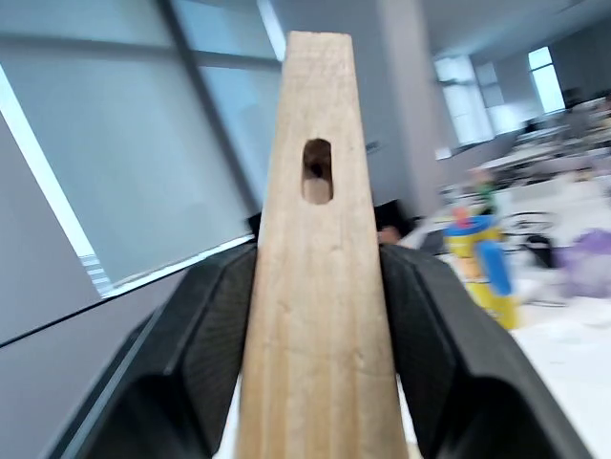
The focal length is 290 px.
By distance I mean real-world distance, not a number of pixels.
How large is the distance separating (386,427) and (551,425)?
0.032 m

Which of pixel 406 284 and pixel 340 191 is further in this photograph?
pixel 340 191

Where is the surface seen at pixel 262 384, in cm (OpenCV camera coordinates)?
(-1.1, 3.4, 7.0)

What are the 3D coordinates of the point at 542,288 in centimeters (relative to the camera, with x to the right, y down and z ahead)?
(49.9, 9.6, 62.0)

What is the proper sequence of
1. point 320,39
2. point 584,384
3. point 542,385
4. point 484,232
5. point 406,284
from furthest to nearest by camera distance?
point 484,232 > point 584,384 > point 320,39 > point 406,284 > point 542,385

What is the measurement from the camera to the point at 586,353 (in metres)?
0.421

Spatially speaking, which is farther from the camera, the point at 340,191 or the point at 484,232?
the point at 484,232

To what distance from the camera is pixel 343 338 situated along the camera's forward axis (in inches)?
2.88

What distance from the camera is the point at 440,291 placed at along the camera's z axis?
0.061 m

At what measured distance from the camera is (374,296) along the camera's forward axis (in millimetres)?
78

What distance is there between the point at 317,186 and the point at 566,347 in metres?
0.558

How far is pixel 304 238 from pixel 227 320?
3.2 cm

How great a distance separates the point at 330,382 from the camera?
69 millimetres

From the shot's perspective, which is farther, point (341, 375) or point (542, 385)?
point (341, 375)

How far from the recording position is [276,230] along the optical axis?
0.087m

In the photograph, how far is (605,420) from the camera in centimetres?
31.8

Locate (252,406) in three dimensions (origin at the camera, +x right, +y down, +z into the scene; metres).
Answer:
(-0.013, 0.038, 0.068)

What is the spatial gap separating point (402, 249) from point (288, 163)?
4.6cm

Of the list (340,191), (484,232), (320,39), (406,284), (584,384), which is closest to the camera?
(406,284)

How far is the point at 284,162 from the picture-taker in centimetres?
9.7

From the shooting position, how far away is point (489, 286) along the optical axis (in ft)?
1.707

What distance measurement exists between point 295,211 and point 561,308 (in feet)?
2.179

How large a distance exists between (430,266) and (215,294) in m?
0.049
